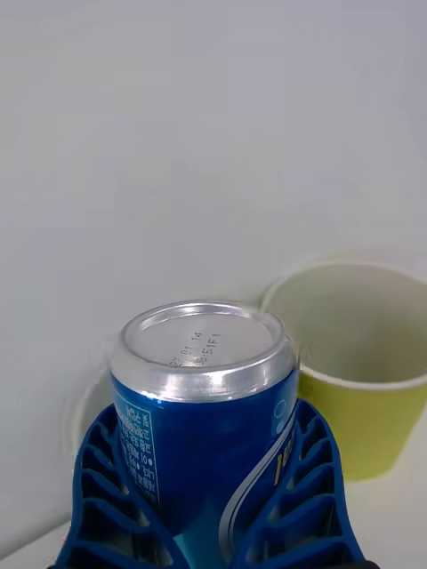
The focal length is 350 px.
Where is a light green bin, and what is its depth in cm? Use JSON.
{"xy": [365, 418], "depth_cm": 35.7}
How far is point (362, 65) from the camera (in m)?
0.364
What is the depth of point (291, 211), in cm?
40.1
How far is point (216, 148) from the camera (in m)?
0.332
